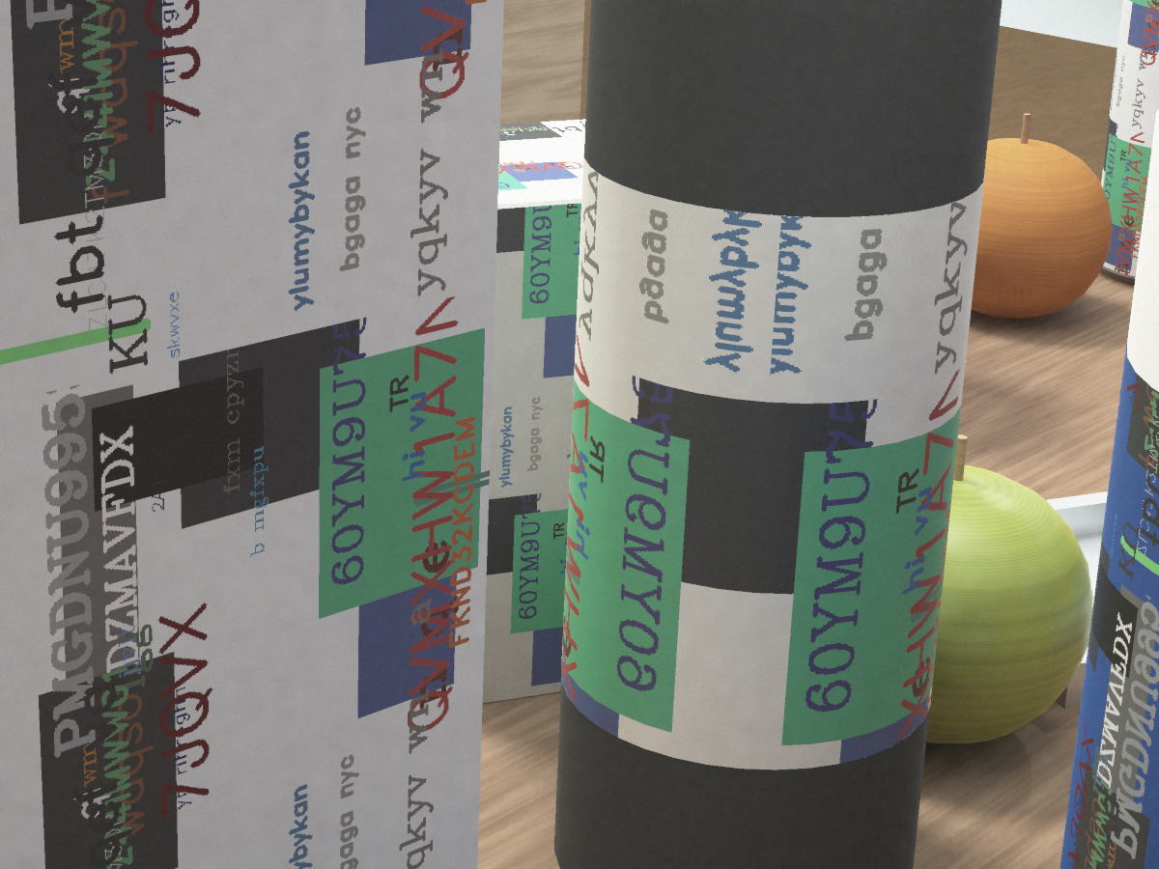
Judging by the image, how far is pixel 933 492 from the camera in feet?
1.564

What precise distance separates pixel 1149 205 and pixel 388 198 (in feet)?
0.400

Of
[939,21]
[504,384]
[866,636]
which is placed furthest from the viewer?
[504,384]

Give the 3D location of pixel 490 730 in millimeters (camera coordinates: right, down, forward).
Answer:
(-21, 68, 575)

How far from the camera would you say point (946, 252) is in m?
0.456

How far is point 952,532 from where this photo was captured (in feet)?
1.803

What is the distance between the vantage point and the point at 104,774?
30.2 cm

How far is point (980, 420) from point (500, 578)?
0.829 ft

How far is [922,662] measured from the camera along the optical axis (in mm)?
493

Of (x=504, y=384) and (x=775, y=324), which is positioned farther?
(x=504, y=384)

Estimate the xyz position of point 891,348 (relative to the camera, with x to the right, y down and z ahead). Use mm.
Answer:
(57, -16, 455)

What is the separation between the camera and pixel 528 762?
562 millimetres

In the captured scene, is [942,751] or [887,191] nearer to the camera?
[887,191]

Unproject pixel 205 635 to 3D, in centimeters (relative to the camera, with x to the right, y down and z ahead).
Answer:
(-4.6, 2.5, 30.7)

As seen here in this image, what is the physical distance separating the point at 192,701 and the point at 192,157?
0.069 metres

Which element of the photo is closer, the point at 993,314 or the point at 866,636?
the point at 866,636

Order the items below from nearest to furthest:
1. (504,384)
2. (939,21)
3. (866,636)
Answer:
(939,21)
(866,636)
(504,384)

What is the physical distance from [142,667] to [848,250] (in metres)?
0.184

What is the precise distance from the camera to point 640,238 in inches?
17.87

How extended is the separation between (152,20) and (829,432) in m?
0.208

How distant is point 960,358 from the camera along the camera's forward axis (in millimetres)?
474

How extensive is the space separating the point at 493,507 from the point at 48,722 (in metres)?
0.278

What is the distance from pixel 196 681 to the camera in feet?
1.011
